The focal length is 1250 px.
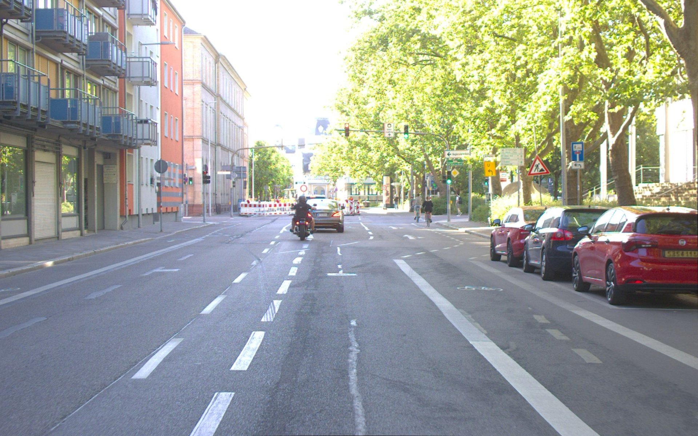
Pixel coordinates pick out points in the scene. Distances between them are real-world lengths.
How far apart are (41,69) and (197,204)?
127ft

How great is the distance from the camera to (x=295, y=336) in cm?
1391

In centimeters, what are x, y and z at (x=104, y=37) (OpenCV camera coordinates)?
(-909, -656, 4669)

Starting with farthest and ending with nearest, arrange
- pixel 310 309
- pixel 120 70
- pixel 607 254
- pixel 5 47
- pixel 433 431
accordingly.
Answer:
pixel 120 70 → pixel 5 47 → pixel 607 254 → pixel 310 309 → pixel 433 431

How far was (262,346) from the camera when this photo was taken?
13.0 m

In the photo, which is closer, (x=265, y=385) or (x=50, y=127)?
(x=265, y=385)

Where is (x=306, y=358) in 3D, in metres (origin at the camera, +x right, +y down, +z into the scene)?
(-0.39, 1.40, 12.11)

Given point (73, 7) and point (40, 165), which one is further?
point (73, 7)

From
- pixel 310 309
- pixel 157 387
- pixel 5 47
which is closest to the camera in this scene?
pixel 157 387

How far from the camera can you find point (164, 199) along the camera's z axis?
211 ft

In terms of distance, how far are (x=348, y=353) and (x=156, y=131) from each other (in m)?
44.1

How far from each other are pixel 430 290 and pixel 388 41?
41.1m

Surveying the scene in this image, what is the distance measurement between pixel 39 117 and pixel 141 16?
24.1 metres

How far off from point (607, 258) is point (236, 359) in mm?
9525

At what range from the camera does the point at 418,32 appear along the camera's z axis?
191 feet

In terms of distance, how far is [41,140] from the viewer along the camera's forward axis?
38373 millimetres

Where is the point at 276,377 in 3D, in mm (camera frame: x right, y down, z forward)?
(-604, 1403, 10736)

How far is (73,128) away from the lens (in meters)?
38.7

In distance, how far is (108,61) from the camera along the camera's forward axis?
46730 millimetres

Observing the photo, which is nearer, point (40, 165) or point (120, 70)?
point (40, 165)

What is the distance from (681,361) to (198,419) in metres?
5.64

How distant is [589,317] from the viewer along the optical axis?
668 inches

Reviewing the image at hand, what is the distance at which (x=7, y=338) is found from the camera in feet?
46.8
